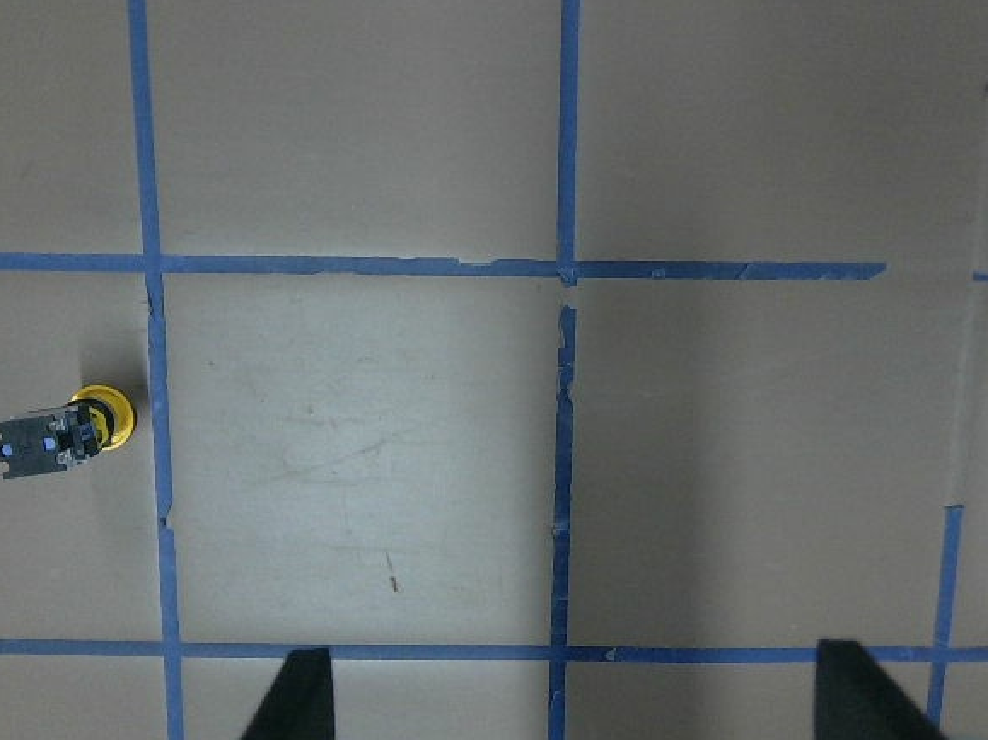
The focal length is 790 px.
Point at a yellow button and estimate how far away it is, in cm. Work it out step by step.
Position in the image: (62, 440)
Edges: (54, 407), (78, 464)
Size in pixels = √((78 - 54)² + (464 - 407)²) = 62 px
Actual size ≈ 3.2 cm
Distance = focal length · actual size / size in pixels = 790 · 3.2 / 62 = 40.8 cm
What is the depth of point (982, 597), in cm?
49.2
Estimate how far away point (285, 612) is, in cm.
49.1
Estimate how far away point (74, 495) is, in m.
0.48
